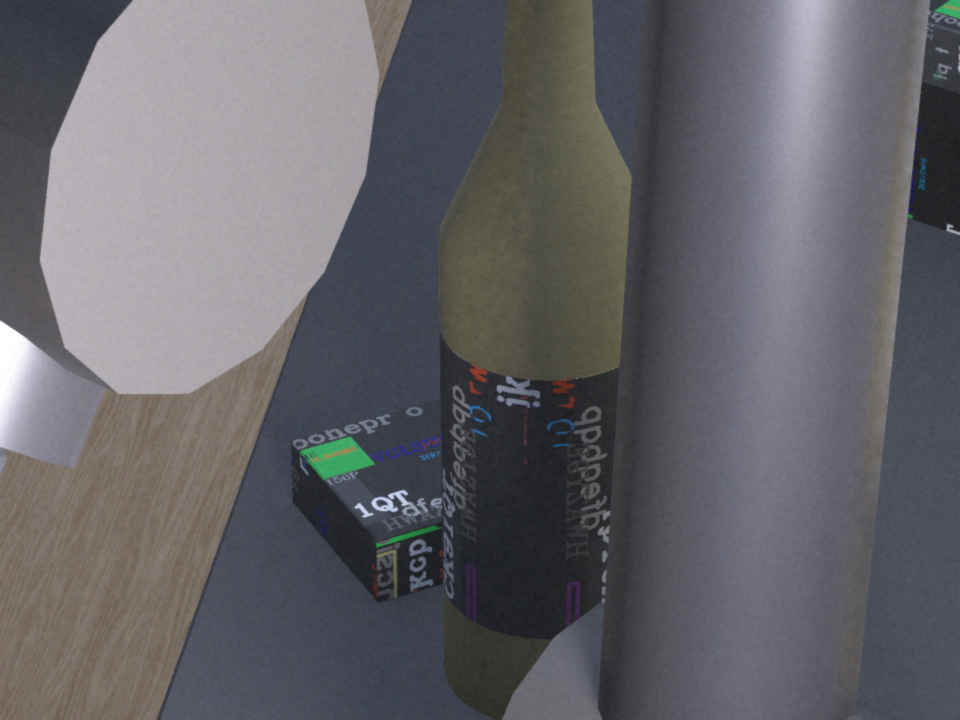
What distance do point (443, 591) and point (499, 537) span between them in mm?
60

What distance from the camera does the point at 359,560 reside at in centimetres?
141.2

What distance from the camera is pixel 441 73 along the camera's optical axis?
1.78 metres

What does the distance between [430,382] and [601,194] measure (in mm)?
311

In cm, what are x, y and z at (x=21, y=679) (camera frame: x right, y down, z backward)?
(-34.1, 23.8, -273.1)

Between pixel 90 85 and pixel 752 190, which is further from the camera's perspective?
pixel 752 190

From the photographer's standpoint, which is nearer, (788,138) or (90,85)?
(90,85)

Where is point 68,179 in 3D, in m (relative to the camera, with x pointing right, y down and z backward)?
(-0.078, -0.034, -0.696)

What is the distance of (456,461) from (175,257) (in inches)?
22.65

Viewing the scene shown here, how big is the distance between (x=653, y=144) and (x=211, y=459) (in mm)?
2029

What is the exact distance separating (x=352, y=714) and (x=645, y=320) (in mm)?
389

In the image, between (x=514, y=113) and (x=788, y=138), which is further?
(x=514, y=113)

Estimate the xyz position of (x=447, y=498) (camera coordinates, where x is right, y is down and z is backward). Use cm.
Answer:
(-1.2, 5.0, -131.7)

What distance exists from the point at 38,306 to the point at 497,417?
0.57 m

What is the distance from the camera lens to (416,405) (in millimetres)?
1469

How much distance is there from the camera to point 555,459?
1.28 m

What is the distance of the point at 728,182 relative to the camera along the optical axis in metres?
0.96

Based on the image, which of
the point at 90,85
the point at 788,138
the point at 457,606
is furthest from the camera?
the point at 457,606

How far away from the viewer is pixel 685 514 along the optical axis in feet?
3.32

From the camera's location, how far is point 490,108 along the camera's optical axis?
1.75 meters

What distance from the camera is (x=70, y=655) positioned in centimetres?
275.7

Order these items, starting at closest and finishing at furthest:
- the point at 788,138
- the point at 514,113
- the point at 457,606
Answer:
the point at 788,138
the point at 514,113
the point at 457,606

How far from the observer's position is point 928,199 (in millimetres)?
1644
